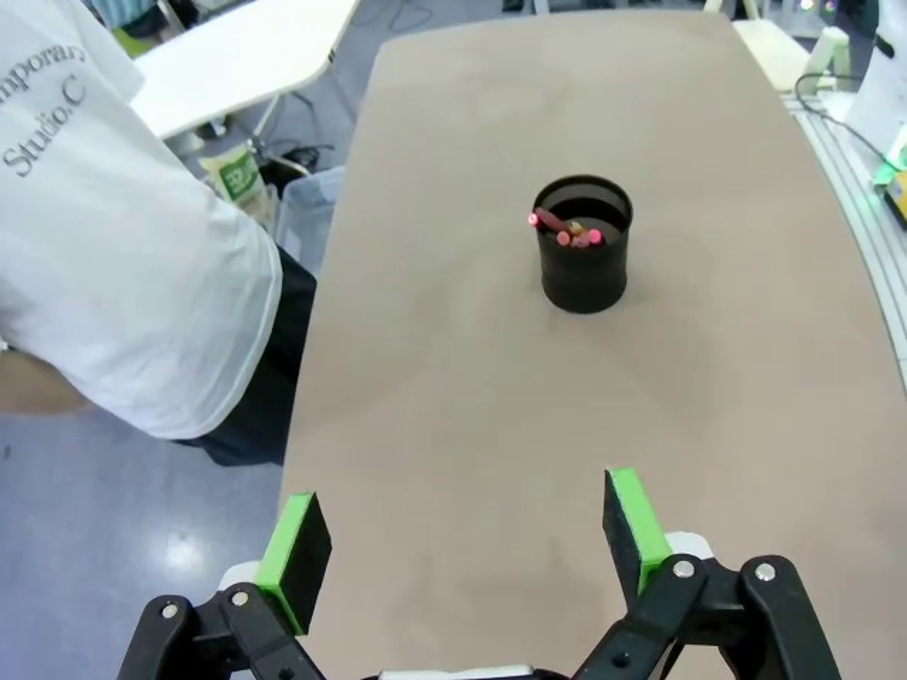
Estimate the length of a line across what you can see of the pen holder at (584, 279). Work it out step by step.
Actual span ≈ 12.3 cm
Edge pixels: (583, 176), (583, 312)
Apparent span = 312 − 176 = 136 px
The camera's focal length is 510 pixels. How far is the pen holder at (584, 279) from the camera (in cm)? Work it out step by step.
Depth = focal length × actual span ÷ apparent span = 510 × 12.3 ÷ 136 = 46.1 cm
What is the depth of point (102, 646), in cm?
134.8
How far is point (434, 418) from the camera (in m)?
0.457
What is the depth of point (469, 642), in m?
0.364
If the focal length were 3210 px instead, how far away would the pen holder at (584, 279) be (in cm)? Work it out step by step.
Depth = focal length × actual span ÷ apparent span = 3210 × 12.3 ÷ 136 = 290.3 cm
